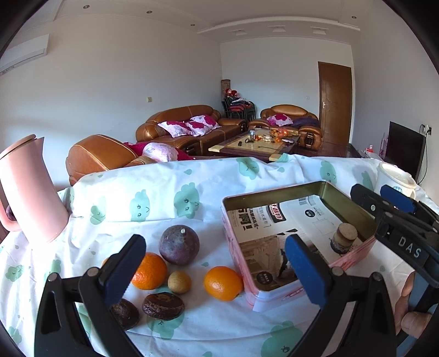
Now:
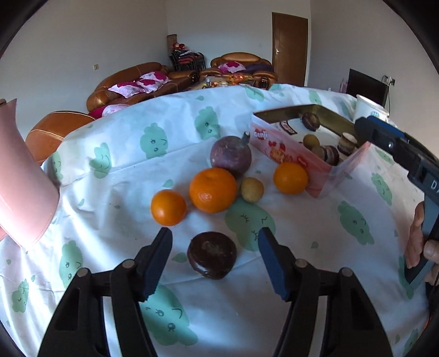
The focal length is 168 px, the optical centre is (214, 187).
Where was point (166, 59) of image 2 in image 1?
[219, 104]
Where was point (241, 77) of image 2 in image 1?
[285, 132]
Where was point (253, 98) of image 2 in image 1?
[245, 174]
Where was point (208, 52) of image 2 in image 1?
[259, 102]
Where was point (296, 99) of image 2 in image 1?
[301, 175]
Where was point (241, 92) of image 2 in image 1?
[233, 166]
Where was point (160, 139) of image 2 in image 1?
[145, 206]
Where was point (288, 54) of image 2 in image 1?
[334, 108]
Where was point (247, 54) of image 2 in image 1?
[295, 107]
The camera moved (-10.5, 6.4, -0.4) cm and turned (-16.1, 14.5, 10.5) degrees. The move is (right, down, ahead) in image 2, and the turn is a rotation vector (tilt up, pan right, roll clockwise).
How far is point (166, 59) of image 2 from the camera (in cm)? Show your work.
In image 1: (219, 104)
Lens distortion: too large to triangulate
Depth by eye ≈ 307.8 cm
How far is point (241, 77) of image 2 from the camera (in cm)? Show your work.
In image 1: (285, 132)
Lens distortion: too large to triangulate
Depth by eye ≈ 176.5 cm
